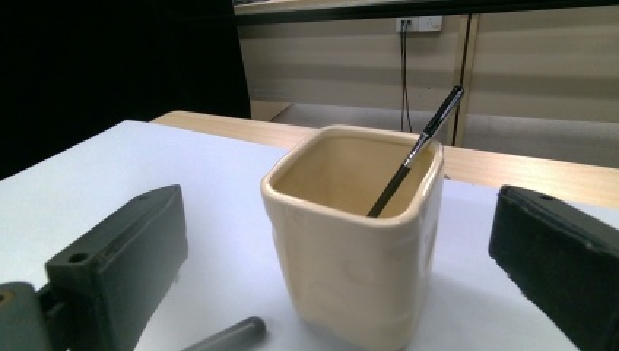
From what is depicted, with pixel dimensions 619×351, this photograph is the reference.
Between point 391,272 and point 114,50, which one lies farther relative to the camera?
point 114,50

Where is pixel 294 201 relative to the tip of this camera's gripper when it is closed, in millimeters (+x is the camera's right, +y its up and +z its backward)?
(-16, -6, -35)

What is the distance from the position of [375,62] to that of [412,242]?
1.390 m

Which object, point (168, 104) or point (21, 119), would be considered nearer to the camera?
point (21, 119)

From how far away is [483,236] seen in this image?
0.252 meters

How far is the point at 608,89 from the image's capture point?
108.2 cm

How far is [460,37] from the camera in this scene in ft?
3.939

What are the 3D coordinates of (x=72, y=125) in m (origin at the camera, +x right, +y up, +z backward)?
(-0.881, 0.186, -1.173)

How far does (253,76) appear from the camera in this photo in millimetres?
1773

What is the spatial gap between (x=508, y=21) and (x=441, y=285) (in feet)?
4.082

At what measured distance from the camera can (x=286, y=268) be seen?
185 millimetres

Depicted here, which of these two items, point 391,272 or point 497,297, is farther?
point 497,297

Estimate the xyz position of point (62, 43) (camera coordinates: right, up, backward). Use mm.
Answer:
(-871, 465, -1112)

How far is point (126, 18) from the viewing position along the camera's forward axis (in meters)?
1.301

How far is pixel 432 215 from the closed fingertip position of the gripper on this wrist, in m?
0.078

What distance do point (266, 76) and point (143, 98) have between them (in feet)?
2.060

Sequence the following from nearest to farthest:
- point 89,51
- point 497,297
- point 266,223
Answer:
point 497,297
point 266,223
point 89,51

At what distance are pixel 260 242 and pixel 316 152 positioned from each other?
0.117 meters

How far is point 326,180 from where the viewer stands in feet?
0.719

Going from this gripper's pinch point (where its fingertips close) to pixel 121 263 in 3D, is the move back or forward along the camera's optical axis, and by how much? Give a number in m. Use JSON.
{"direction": "back", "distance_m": 0.052}

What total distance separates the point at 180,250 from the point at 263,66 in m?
1.736

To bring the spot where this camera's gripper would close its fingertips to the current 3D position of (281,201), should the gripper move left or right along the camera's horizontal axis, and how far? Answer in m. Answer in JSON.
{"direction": "left", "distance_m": 0.022}

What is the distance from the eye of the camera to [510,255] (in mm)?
84

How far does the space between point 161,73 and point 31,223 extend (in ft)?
4.206

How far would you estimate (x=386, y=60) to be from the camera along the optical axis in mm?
1375

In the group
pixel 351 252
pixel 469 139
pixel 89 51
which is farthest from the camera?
pixel 469 139

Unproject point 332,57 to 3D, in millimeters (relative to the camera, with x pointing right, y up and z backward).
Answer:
(109, 550, -1491)
